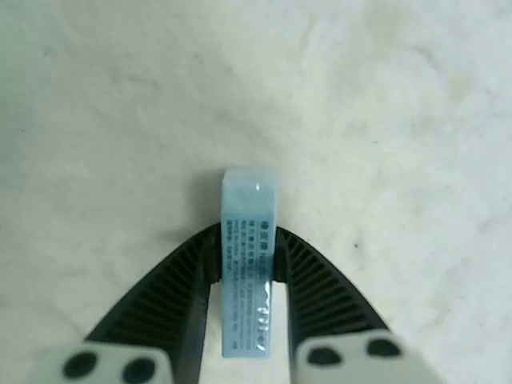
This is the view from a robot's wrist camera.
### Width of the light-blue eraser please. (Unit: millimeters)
16 millimeters.

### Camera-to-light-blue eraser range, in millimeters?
116 millimeters.

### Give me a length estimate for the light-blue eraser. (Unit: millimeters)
65 millimeters.

